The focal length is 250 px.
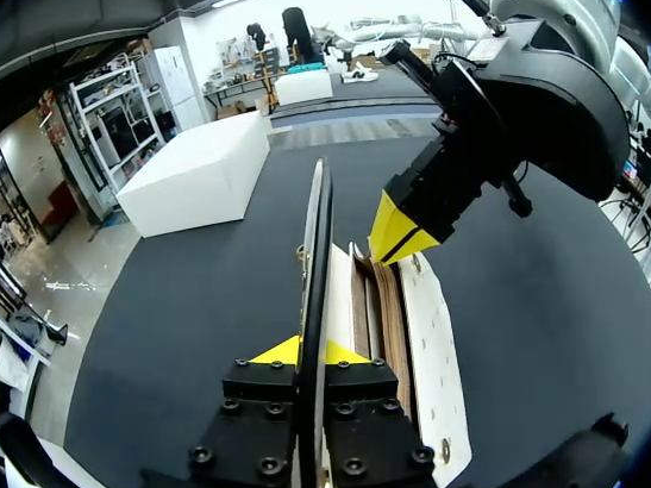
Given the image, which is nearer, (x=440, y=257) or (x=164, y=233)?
(x=440, y=257)

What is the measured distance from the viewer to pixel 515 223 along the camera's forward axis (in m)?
0.406

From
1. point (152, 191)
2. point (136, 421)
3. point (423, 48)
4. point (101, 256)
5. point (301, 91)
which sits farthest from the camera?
point (423, 48)

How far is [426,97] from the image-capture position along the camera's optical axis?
118.9 cm

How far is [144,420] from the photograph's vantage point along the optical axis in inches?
8.76

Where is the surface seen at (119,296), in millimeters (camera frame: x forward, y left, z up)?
(405, 446, -114)

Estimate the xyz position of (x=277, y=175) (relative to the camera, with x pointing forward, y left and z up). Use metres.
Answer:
(0.650, 0.126, 0.184)

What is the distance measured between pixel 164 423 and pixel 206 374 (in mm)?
104

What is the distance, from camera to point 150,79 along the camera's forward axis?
3.105 m

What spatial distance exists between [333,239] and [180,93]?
17.435 feet

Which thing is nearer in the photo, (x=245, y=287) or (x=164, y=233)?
(x=245, y=287)

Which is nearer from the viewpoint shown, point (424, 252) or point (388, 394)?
point (388, 394)

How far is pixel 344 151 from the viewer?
27.55 inches

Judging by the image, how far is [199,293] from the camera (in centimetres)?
39.0

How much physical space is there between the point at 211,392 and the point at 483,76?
40.6cm

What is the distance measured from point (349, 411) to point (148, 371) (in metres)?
0.386

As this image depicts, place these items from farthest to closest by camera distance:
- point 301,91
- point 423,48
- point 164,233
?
point 423,48 > point 301,91 > point 164,233

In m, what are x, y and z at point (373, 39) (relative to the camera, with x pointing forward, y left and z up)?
(1.058, -0.291, 1.150)

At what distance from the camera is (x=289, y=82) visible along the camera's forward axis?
133.4 centimetres

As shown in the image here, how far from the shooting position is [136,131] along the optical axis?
105.66 inches

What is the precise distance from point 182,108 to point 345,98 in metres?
4.296

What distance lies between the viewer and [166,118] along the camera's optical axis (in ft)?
10.919

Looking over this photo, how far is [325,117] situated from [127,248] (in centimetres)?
245.7
